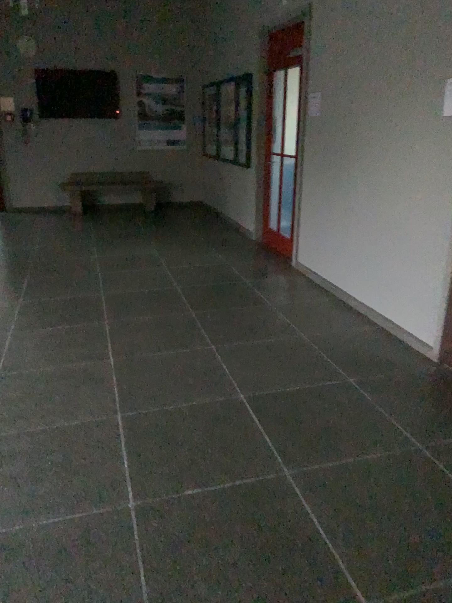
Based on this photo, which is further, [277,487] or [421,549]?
[277,487]

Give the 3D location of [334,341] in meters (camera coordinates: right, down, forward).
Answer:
(0.76, 0.33, 3.50)

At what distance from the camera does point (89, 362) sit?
322cm

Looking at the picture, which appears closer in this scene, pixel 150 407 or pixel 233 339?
pixel 150 407

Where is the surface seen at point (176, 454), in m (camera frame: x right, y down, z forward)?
(-0.23, 0.75, 2.34)

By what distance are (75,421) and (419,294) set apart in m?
2.33

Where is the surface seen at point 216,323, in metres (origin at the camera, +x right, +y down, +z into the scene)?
(-0.06, 0.21, 3.84)

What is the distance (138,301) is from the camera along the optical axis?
4.27 m

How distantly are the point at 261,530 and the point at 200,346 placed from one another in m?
1.67

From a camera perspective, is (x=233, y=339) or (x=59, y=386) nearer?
(x=59, y=386)

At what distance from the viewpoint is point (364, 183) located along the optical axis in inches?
155

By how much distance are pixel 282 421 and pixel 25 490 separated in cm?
125

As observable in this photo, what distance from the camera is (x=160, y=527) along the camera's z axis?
6.31 feet

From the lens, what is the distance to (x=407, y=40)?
3275 mm

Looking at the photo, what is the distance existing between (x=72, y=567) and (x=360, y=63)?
3.79 meters

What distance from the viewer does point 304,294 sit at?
4426 millimetres

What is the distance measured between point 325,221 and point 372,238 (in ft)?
2.72

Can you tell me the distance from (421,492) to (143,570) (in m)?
1.17

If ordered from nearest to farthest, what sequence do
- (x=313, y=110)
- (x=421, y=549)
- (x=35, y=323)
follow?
(x=421, y=549), (x=35, y=323), (x=313, y=110)

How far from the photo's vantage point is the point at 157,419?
2617mm

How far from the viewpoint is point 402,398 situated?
9.18 feet

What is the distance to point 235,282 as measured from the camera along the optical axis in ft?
15.5

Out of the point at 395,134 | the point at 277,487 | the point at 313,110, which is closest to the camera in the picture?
the point at 277,487
